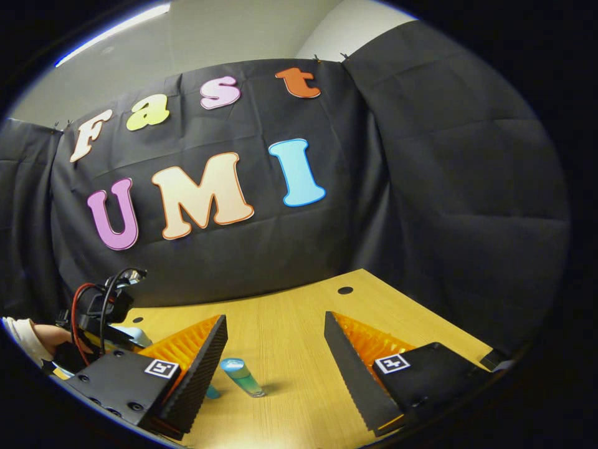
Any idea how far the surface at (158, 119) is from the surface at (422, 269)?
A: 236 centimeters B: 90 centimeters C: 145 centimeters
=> C: 145 centimeters
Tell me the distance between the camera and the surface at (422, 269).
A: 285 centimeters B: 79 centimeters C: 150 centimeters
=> B: 79 centimeters
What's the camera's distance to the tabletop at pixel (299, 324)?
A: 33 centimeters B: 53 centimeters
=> B: 53 centimeters
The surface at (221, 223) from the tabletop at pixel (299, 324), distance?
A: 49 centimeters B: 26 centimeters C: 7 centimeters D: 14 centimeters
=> A: 49 centimeters
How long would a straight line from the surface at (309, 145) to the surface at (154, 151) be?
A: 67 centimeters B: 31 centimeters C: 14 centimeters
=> A: 67 centimeters
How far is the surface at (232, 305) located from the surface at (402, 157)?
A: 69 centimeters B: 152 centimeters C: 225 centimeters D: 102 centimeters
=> D: 102 centimeters
